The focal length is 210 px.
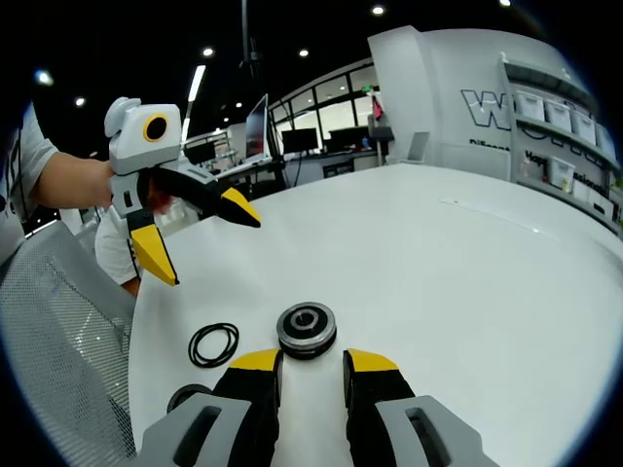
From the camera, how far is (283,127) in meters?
4.220

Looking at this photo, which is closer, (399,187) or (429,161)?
(399,187)

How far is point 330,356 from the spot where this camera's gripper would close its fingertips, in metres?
0.015

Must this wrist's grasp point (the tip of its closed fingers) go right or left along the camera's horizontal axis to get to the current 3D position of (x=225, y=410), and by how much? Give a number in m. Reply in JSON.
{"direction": "left", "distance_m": 0.034}

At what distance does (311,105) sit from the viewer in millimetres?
3524

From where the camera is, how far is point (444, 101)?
143.3 cm

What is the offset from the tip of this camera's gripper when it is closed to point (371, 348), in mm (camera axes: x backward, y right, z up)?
(-2, 37, -8)

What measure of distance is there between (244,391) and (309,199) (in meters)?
0.471

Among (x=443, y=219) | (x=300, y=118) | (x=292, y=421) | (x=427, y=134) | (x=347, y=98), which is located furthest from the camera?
(x=300, y=118)

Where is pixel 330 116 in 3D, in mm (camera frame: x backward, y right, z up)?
(-3348, 338, 2554)

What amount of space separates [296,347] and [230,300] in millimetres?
106

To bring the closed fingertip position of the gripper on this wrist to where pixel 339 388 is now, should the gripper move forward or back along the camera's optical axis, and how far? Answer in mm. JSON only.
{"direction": "back", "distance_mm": 21}

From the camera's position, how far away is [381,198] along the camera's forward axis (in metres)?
0.428

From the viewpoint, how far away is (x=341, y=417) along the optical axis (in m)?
0.087

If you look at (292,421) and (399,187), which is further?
(399,187)

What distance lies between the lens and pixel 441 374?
0.311ft

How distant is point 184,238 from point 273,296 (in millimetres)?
341

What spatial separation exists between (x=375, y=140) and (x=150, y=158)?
2455mm

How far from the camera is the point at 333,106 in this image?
10.465ft

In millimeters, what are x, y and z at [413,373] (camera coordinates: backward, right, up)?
(-103, 64, -80)

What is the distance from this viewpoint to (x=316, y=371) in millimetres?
119

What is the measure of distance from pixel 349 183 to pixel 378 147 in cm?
194.1

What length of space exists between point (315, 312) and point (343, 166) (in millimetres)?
2149

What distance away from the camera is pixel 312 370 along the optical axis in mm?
119

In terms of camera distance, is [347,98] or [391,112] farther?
[347,98]

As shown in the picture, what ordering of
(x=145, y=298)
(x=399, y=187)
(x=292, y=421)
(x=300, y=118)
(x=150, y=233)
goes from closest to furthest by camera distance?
1. (x=292, y=421)
2. (x=150, y=233)
3. (x=145, y=298)
4. (x=399, y=187)
5. (x=300, y=118)

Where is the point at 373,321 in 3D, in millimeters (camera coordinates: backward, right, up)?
(-149, 47, -57)
